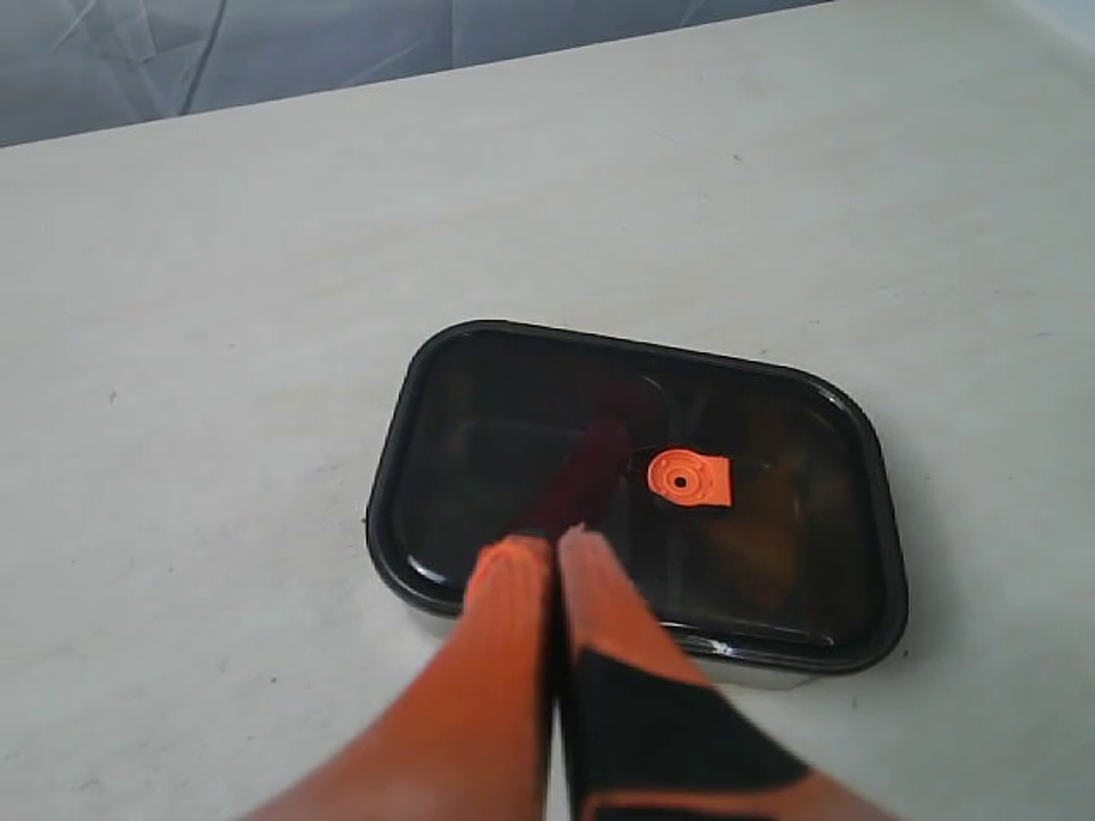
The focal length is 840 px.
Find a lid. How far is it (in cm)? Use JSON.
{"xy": [750, 525], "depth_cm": 41.3}
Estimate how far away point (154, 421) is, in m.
0.437
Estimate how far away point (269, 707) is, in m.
0.357
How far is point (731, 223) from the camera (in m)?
0.610
